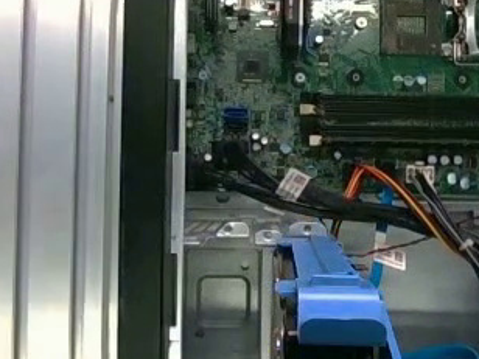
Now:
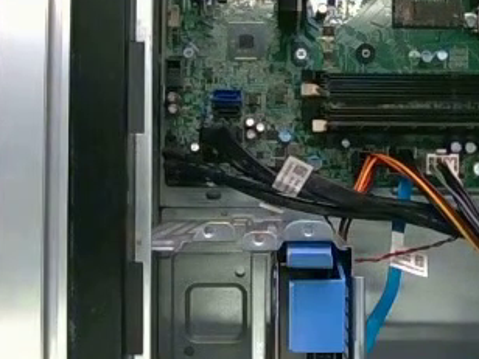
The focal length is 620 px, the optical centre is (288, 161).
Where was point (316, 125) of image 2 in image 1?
[312, 139]
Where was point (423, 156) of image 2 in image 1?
[404, 167]
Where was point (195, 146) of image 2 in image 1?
[208, 156]
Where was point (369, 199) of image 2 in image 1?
[357, 204]
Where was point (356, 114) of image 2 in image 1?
[347, 130]
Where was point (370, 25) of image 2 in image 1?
[360, 53]
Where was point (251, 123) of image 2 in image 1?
[256, 137]
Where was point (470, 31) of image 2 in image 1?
[446, 59]
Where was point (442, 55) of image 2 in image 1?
[421, 80]
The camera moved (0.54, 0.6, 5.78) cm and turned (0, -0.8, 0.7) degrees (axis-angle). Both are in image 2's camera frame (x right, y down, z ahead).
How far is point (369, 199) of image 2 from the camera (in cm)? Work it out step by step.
In image 1: (357, 204)
Lens distortion: small
Without the rotation = (357, 204) rotated by (0, 0.8, -0.7) degrees = (366, 203)
Disparity in y = 203 - 199 = 4 px, too small to triangulate
Estimated depth ~ 30.4 cm
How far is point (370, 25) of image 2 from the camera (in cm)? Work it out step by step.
In image 1: (360, 53)
Lens distortion: small
Without the rotation = (360, 53) rotated by (0, 0.8, -0.7) degrees = (367, 52)
Disparity in y = 52 - 25 = 27 px
Pixels from centre = 52 - 161 = -109 px
Depth = (focal length * move down - pixels from centre * move ahead) / disparity = (620 * 0.6 - (-109) * 5.78) / 27 = (372 - (-630.02)) / 27 = 1002.02 / 27 = 37.1 cm
